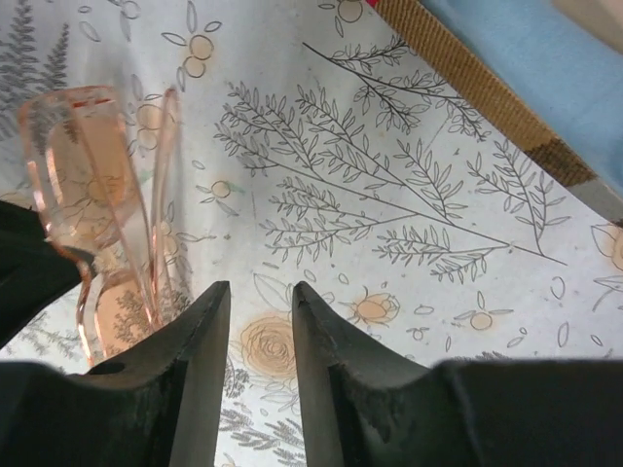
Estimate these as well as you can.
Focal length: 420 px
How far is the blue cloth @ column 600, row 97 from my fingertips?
0.12 m
